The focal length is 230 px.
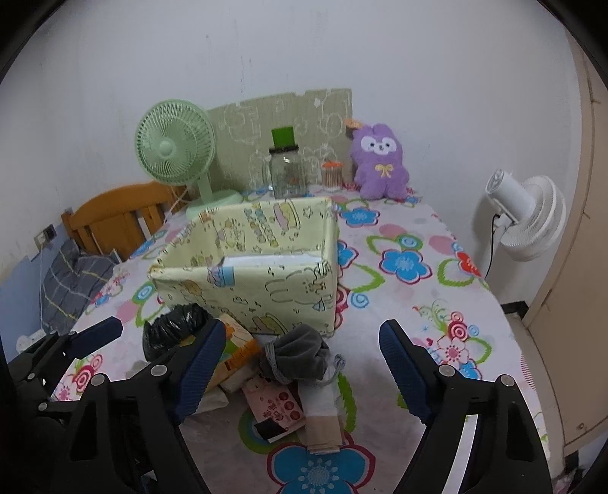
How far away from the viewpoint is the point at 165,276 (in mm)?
208

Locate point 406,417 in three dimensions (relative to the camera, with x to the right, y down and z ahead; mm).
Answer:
(91, 138, 156)

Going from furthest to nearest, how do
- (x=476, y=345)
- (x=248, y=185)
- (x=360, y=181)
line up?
(x=248, y=185), (x=360, y=181), (x=476, y=345)

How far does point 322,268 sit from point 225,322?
0.104 metres

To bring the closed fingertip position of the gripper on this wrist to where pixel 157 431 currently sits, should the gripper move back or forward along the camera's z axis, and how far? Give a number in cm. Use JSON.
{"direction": "back", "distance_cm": 8.7}

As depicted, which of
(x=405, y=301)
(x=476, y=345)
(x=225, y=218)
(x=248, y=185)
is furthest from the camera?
(x=248, y=185)

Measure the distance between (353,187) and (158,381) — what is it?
632mm

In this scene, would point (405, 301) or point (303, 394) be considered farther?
point (405, 301)

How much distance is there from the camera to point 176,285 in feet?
0.714

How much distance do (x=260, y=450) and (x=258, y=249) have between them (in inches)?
10.85

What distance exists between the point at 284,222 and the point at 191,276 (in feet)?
0.531

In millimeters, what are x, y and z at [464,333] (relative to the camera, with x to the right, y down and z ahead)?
(185, 84, 211)

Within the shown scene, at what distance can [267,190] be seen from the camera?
0.681 m

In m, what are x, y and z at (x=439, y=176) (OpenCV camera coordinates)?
(0.430, -0.261, 0.607)

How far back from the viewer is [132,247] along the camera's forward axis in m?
0.860

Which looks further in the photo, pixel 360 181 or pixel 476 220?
pixel 476 220

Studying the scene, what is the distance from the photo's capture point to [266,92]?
0.525 m

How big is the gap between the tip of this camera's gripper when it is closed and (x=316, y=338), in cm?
7.0

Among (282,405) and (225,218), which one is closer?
(282,405)

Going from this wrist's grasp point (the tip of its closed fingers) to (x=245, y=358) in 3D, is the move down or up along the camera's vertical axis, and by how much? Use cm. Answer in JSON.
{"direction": "down", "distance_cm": 4.8}

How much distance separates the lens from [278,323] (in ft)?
0.755

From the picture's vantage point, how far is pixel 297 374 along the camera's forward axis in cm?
17.2

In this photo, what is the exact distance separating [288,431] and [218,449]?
69mm

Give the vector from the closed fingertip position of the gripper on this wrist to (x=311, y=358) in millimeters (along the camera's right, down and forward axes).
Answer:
(6, 41, 45)

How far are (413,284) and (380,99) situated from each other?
0.525 metres

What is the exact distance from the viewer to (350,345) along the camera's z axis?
0.756 ft

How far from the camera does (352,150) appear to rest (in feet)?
1.787
